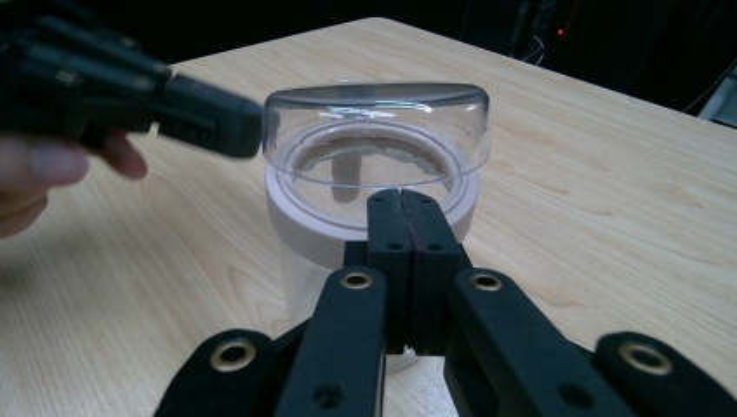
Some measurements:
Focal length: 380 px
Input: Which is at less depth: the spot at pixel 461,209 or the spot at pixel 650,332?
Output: the spot at pixel 461,209
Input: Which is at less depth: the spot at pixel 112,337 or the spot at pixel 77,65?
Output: the spot at pixel 77,65
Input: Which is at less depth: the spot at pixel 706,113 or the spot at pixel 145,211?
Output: the spot at pixel 145,211
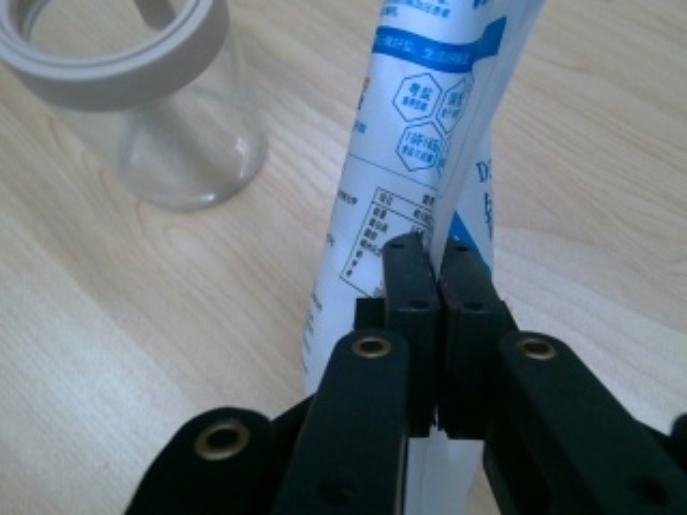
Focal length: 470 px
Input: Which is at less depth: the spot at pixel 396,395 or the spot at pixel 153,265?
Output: the spot at pixel 396,395
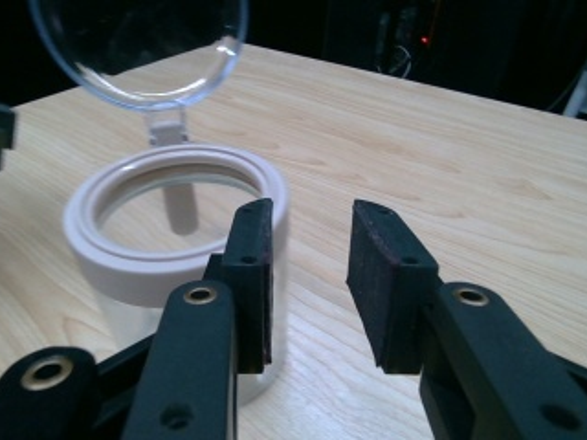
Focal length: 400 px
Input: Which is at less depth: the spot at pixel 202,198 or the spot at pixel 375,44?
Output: the spot at pixel 202,198
